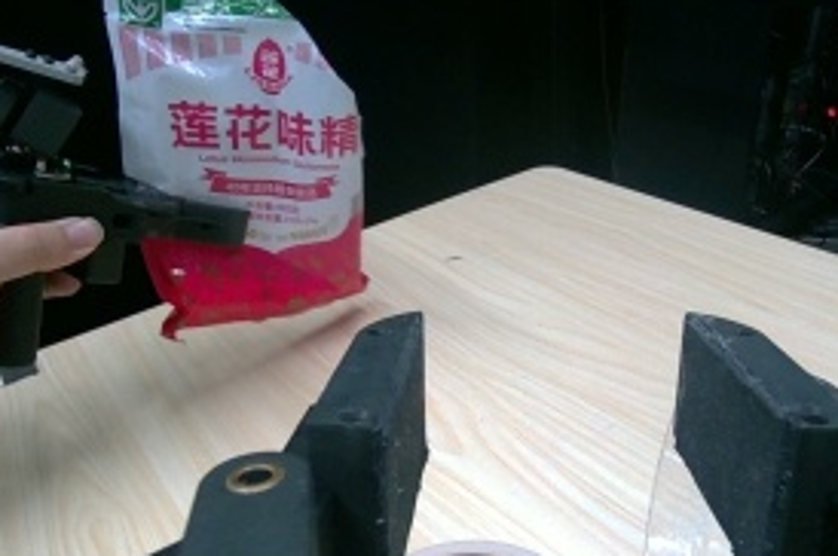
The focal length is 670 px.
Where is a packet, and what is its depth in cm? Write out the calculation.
Pixel: (240, 114)
Edges: (124, 149), (358, 119)
Span in pixels = √((358 - 124)² + (149 - 119)²) = 236 px
True span ≈ 12.4 cm
Depth = focal length × true span / span in pixels = 670 × 12.4 / 236 = 35.2 cm
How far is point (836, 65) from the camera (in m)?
1.881
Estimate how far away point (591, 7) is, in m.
1.483
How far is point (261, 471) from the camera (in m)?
0.069
